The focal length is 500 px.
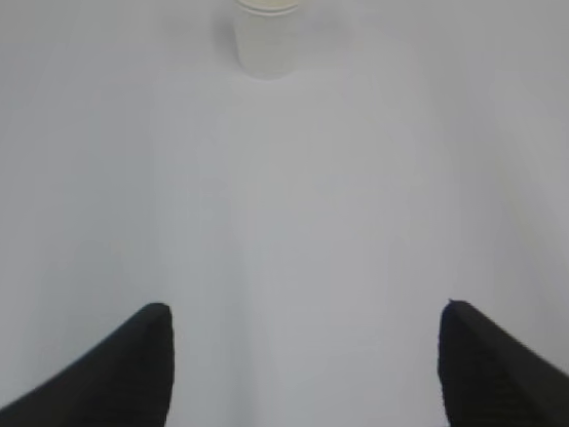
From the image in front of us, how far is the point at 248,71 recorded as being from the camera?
48.7 cm

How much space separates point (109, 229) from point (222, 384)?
149mm

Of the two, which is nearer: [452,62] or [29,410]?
[29,410]

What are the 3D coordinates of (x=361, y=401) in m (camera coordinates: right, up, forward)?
(0.052, -0.128, 0.345)

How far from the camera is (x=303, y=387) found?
1.141 ft

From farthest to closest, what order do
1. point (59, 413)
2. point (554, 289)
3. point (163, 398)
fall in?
point (554, 289) > point (163, 398) > point (59, 413)

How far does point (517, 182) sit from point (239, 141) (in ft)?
0.81

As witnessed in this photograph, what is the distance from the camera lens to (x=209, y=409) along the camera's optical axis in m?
0.34

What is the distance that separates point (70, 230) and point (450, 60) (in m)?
0.40

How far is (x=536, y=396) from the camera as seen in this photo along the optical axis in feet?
0.25

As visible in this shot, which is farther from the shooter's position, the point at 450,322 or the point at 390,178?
the point at 390,178

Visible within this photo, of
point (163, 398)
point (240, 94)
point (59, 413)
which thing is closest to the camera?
point (59, 413)

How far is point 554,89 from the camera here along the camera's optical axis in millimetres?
503

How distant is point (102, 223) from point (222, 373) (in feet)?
0.50

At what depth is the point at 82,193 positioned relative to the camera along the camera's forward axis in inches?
16.23

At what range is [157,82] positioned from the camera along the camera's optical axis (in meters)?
0.48

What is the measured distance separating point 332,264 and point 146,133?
199 mm

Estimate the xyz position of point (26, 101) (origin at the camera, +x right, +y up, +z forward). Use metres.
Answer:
(-0.228, 0.099, 0.455)

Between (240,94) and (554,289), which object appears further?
(240,94)

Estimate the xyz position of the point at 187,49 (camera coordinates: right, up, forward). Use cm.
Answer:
(-9.5, 16.1, 50.0)

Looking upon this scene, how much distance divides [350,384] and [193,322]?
4.67 inches

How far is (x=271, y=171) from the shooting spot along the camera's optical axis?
1.426 ft

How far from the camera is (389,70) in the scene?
1.650 feet
